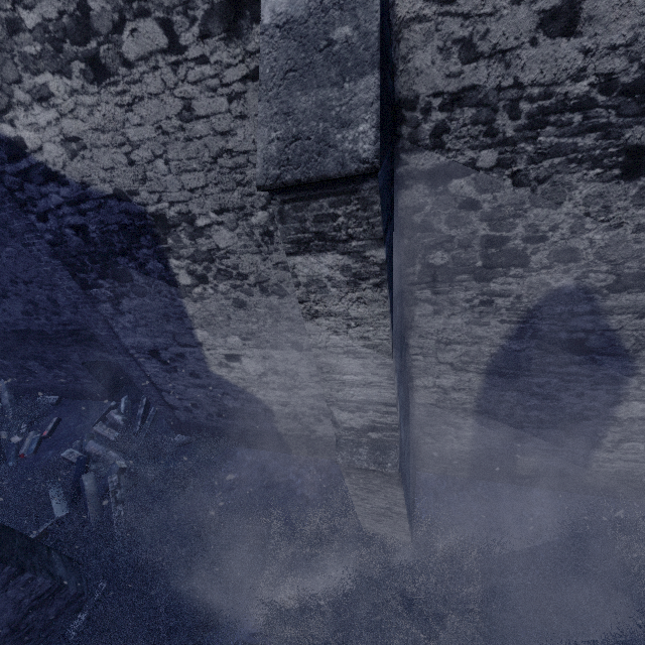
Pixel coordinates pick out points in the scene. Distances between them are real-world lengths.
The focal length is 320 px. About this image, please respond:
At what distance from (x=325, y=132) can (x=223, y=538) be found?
5.27m

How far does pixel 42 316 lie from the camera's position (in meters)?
6.39

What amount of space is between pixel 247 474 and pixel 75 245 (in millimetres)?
4374

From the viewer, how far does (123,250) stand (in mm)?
3775

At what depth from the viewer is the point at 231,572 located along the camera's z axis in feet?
14.8

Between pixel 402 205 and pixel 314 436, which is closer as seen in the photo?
pixel 402 205

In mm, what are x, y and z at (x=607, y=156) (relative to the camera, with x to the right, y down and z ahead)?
(1879, -1094, 2129)

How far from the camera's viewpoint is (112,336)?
195 inches

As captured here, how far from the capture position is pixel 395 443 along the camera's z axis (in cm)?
293

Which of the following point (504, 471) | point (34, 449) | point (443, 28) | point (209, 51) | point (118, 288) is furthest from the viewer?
point (34, 449)

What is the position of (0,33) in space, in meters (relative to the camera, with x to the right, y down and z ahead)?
(-2.63, -2.36, 2.63)

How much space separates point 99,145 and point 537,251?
13.1 ft

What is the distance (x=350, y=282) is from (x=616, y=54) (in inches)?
77.9

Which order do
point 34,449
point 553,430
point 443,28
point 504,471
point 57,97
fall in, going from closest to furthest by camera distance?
point 443,28, point 57,97, point 553,430, point 504,471, point 34,449

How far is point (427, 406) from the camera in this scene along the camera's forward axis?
13.4ft

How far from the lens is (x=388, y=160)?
2.07m

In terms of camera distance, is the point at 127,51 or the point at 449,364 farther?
the point at 449,364

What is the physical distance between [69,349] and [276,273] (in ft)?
20.4

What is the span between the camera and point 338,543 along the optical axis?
13.9 feet

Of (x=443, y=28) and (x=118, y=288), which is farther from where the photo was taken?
(x=118, y=288)

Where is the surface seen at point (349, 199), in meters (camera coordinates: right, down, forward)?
(0.15, -0.68, 1.78)

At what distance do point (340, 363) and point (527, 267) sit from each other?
1.77m

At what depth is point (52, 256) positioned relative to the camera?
4160 mm
